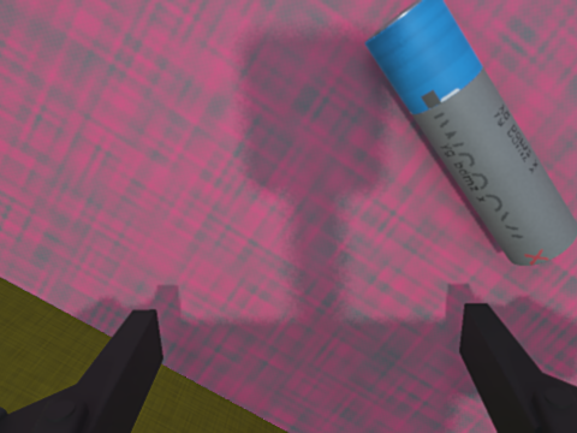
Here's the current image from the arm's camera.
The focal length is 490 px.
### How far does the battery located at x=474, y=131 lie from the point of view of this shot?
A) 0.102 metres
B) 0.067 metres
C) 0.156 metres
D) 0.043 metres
A

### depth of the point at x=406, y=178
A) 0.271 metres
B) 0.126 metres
B

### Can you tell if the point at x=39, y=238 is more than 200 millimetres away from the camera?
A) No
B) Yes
A

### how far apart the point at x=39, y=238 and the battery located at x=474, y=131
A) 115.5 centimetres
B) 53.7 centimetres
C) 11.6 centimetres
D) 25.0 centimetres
C

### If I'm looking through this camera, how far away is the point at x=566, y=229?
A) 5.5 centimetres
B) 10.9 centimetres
B

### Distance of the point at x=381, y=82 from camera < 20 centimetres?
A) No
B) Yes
B

